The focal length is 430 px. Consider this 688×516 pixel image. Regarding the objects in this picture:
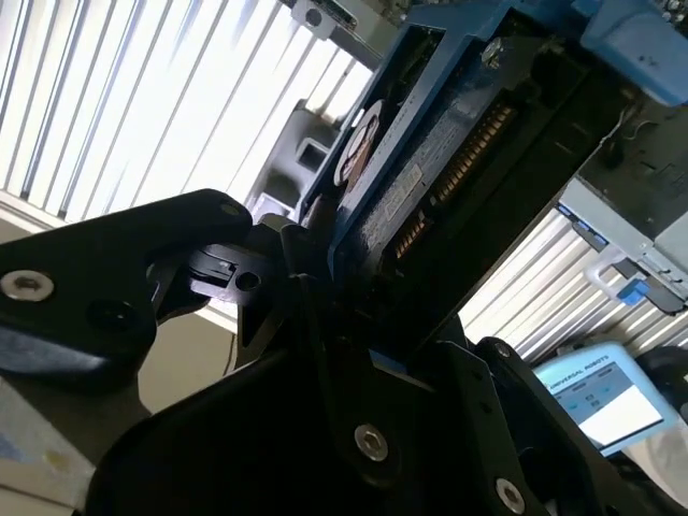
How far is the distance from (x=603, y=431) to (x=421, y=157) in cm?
67.6

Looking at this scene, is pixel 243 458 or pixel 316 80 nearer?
pixel 243 458

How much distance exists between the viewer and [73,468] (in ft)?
0.190

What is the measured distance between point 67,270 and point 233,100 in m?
0.370

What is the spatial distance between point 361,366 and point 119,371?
4.2 cm

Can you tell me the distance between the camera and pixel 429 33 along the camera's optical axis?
0.142m

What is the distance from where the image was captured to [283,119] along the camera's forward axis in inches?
16.28

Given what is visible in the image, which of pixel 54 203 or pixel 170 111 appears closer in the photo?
pixel 170 111

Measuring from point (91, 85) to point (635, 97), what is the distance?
1.491 ft

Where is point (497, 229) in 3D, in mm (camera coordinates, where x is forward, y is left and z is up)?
(94, -34, 6)

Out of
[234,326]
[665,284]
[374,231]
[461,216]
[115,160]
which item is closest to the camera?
[461,216]

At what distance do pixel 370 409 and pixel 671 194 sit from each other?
1.081 feet

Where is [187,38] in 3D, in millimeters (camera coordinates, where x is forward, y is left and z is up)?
(378, 138, 195)

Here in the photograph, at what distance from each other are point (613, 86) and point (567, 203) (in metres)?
0.215

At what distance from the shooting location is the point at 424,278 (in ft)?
0.334

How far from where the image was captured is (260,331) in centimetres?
10.4

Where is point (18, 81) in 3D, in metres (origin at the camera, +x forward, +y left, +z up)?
(0.401, 0.307, 0.166)

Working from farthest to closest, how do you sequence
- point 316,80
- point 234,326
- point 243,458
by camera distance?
point 234,326 > point 316,80 > point 243,458

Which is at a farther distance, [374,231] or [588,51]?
[374,231]

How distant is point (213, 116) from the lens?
0.413 meters

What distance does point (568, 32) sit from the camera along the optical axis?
0.086m

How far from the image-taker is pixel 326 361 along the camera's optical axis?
79 mm

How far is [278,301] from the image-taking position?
0.335 ft
